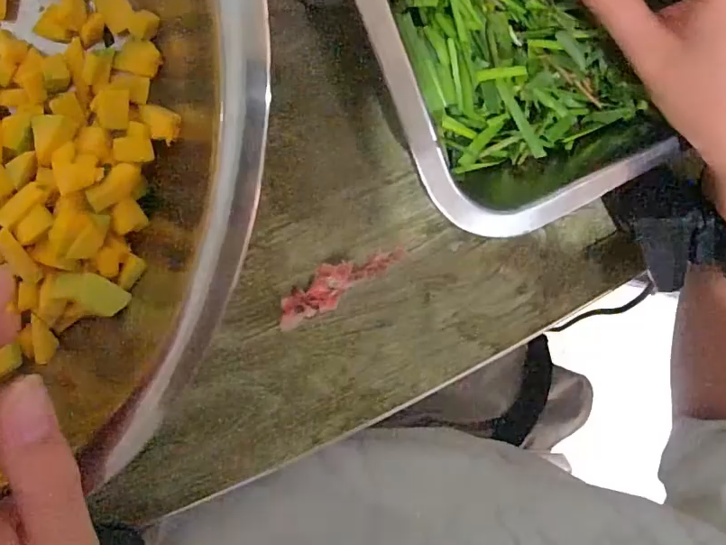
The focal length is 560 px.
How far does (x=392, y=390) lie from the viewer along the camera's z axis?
297 mm

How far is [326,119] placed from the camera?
0.825 feet

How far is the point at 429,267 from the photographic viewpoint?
28.3 cm

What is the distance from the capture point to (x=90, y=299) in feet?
0.680

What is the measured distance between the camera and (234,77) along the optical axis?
13.7 cm

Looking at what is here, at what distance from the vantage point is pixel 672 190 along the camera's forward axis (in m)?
0.245
